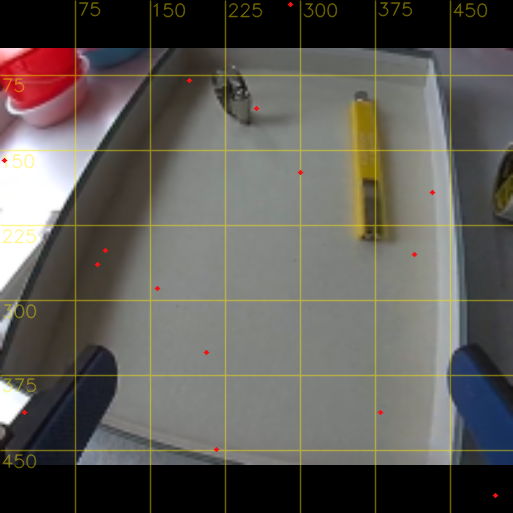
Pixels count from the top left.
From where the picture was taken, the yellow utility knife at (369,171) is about 9 inches away.
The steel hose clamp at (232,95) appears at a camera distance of 10 inches.
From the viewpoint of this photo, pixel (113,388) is 4 inches away.
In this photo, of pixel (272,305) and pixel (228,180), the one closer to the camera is pixel (272,305).
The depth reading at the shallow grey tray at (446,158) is 8 inches.
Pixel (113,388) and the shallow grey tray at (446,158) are 8 inches apart.
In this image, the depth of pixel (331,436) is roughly 6 inches.
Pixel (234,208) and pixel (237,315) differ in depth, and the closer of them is pixel (237,315).
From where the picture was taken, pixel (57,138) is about 45 inches away.
